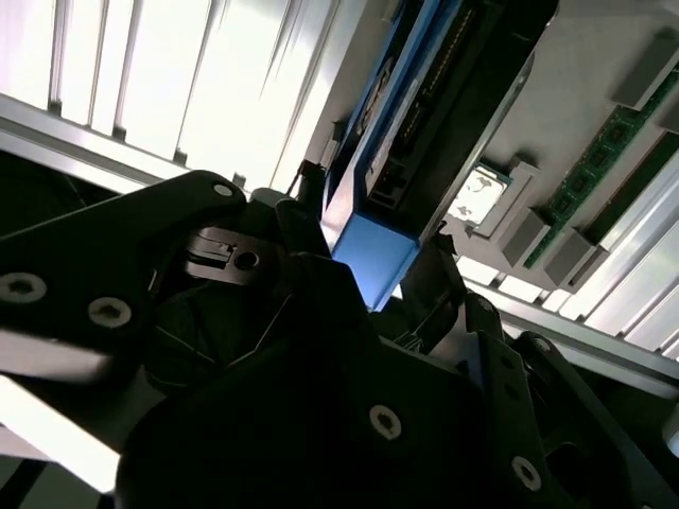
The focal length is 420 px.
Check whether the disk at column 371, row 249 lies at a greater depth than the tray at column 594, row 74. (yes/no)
No.

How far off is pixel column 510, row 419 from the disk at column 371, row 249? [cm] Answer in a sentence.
The straight-line distance between the disk at column 371, row 249 and pixel column 510, row 419 is 5.8 cm.

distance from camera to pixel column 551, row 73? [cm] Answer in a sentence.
The range from the camera to pixel column 551, row 73 is 23.4 cm.

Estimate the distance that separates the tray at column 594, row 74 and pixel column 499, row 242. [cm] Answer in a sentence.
Measured in 3D, the distance from the tray at column 594, row 74 to pixel column 499, row 242 is 11.1 cm.

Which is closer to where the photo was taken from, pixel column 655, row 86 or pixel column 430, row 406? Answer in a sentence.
Of pixel column 655, row 86 and pixel column 430, row 406, the one in front from the camera's view is pixel column 430, row 406.

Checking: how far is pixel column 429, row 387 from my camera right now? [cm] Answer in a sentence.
Along the camera's viewing axis, pixel column 429, row 387 is 8.3 cm out.

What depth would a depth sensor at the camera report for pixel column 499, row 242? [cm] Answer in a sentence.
The camera is separated from pixel column 499, row 242 by 28.3 cm.

